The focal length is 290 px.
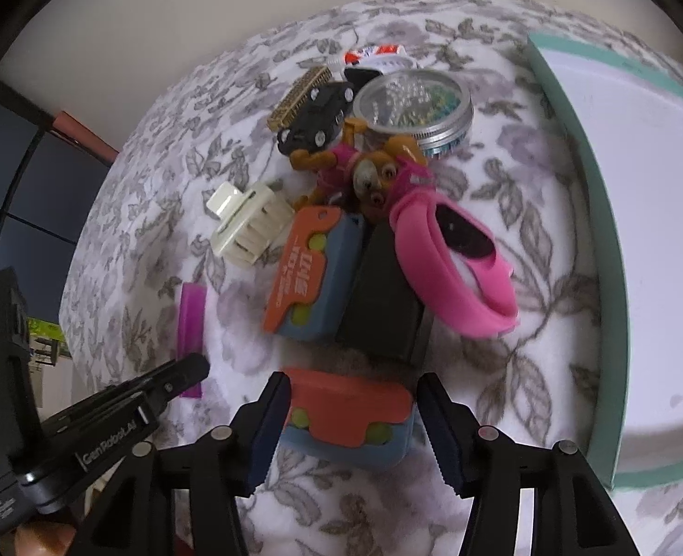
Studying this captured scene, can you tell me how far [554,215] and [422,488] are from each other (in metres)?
0.150

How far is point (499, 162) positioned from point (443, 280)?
0.103 m

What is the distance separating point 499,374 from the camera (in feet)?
0.347

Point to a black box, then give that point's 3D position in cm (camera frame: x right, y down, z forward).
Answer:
[382, 301], at (1.4, 0.8, 9.7)

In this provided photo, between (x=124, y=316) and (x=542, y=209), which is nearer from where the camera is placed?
(x=542, y=209)

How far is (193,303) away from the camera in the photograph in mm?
179

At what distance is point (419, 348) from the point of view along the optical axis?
0.096 metres

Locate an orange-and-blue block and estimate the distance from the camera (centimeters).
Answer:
(350, 422), 10.3 centimeters

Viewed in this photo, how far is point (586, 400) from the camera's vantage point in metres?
0.084

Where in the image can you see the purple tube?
(192, 320)

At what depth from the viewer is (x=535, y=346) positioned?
10.3 cm

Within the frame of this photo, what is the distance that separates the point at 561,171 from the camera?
11.8cm

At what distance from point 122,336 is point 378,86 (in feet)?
1.073

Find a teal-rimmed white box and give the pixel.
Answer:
(602,255)

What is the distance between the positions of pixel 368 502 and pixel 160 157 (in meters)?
0.463

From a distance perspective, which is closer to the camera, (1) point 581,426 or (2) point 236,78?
(1) point 581,426

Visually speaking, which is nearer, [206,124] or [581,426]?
[581,426]

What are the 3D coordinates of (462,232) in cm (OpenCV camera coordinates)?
(4.8, -1.9, 10.5)

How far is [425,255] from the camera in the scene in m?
0.084

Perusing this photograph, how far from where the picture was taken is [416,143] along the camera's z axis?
0.123m

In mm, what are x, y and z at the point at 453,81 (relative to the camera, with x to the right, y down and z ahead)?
(63, -117, 128)
